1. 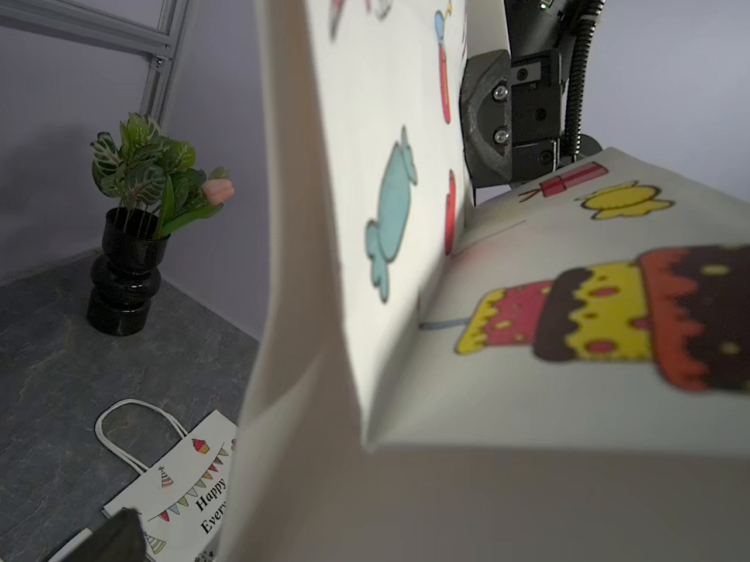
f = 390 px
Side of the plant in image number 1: left.
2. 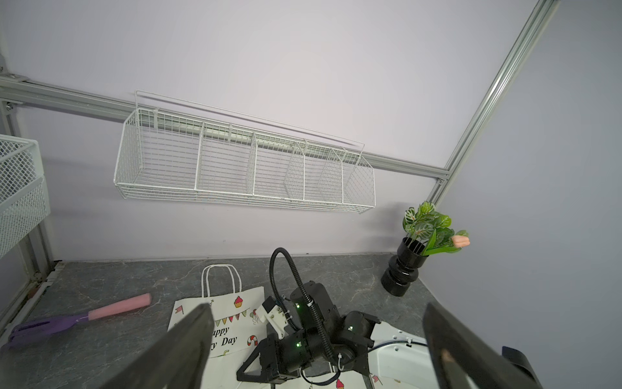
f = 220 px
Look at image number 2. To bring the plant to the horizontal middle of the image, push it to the left.
